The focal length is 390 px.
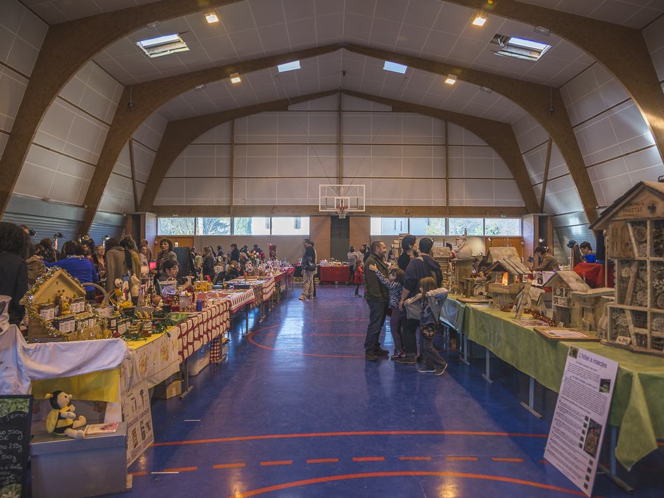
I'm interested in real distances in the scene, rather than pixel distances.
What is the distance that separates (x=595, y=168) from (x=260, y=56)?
35.9 feet

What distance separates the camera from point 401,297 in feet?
14.8

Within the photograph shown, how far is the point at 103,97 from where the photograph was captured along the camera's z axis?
37.0 ft

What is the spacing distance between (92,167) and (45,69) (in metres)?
3.97

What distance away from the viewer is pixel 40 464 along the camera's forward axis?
85.9 inches

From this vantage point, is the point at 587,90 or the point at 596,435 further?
the point at 587,90

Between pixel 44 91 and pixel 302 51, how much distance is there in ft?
23.1

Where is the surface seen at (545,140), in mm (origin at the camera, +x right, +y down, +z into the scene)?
(7563, -3837, 13448)

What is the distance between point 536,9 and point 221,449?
999 cm

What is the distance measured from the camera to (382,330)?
6781 mm

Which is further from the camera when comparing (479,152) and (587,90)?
(479,152)

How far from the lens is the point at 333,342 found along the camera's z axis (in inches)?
232

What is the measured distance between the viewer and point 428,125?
16065 mm

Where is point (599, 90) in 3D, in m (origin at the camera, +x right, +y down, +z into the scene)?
(7.28, -4.32, 10.31)

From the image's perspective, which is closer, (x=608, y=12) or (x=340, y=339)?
(x=340, y=339)

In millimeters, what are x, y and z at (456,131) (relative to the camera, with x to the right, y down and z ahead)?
(5183, -4879, 16018)

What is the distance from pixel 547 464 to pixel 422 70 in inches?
482

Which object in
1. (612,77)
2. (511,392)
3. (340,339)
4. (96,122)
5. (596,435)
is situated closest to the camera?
(596,435)

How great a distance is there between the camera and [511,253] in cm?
444

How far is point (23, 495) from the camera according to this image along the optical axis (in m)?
2.22

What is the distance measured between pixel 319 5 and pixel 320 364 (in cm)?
903

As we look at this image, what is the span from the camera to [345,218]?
1640cm

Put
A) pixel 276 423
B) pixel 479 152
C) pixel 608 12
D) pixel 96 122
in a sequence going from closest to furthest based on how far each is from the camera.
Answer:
1. pixel 276 423
2. pixel 608 12
3. pixel 96 122
4. pixel 479 152
